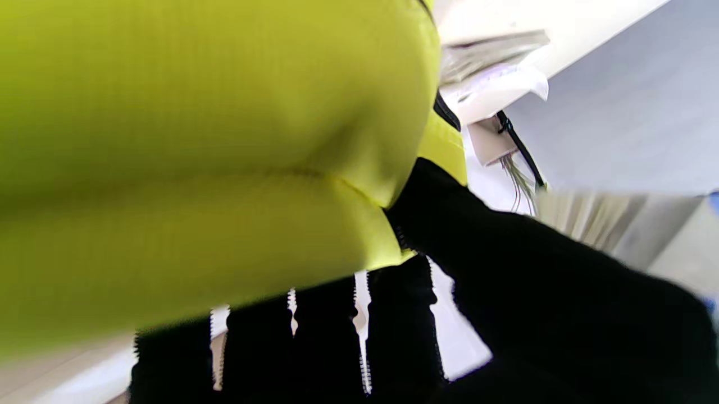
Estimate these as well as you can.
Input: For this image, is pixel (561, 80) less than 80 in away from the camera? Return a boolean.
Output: True
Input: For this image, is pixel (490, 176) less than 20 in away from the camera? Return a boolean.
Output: False
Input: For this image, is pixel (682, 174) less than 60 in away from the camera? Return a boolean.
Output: True
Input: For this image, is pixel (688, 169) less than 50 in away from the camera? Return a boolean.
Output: True
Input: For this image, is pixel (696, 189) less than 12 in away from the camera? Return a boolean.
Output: False
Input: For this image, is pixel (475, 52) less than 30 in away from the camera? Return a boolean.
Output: True
